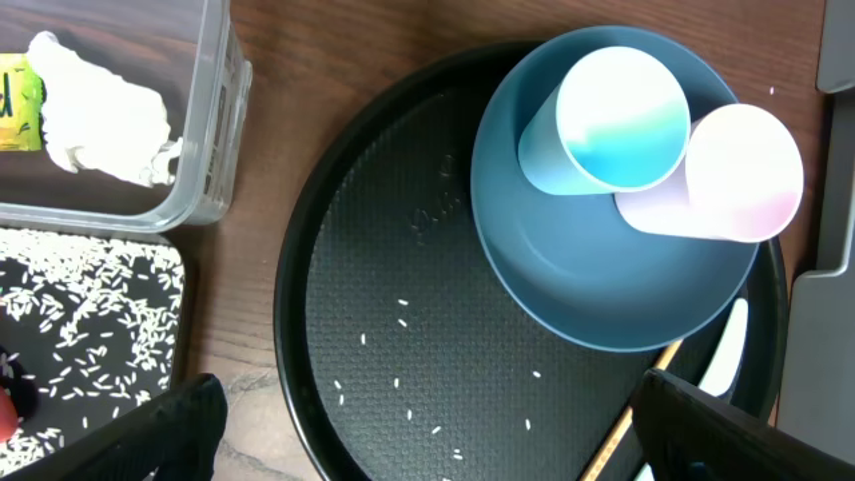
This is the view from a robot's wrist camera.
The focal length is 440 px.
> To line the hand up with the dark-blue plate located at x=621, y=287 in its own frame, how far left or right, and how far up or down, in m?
right: 0.135 and down: 0.091
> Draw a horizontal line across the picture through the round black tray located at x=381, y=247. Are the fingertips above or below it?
Below.
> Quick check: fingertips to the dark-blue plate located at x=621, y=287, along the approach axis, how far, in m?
0.188
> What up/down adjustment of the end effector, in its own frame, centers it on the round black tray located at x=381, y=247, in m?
down: 0.056
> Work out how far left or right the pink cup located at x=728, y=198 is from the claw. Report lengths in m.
right: 0.163
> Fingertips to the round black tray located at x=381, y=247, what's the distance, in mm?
193
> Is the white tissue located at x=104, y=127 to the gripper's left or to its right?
left
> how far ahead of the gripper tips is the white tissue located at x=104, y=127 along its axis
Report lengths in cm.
16.6
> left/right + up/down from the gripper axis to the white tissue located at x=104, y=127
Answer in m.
left: 0.177 and up: 0.025
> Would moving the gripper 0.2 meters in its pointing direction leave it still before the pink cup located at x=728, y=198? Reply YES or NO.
NO.
